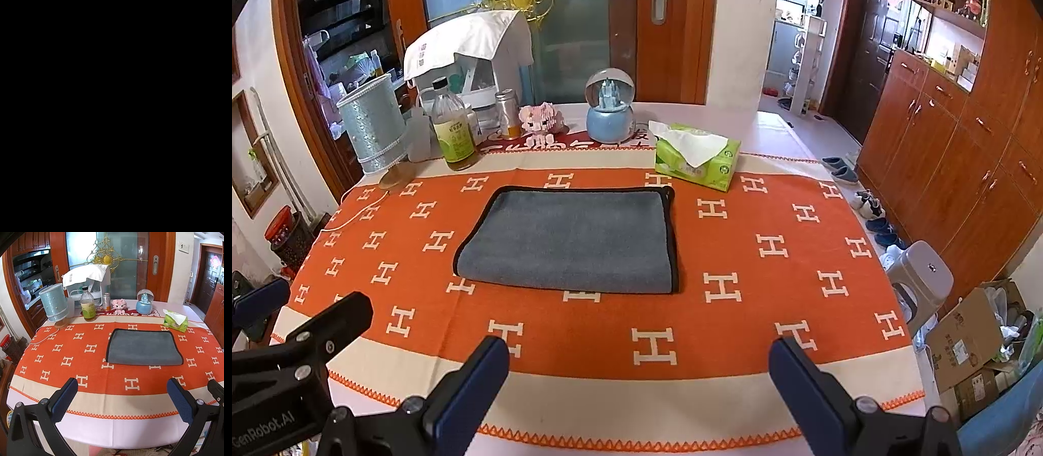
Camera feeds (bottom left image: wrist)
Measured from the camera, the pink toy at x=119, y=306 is 0.608 meters away.
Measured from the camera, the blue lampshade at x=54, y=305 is 0.459 meters away.
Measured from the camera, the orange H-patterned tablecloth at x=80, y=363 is 0.405 meters away.
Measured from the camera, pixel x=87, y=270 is 0.533 meters away.
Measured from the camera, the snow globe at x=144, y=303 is 0.573 meters away.
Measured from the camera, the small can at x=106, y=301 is 0.628 meters away.
